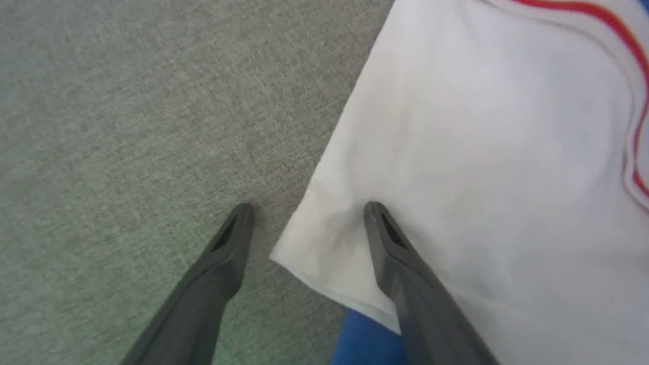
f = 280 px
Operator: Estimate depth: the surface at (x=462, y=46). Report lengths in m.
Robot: 0.113 meters
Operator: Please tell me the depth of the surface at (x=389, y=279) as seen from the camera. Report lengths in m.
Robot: 0.079 meters
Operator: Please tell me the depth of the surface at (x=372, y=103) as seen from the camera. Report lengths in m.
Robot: 0.105 meters
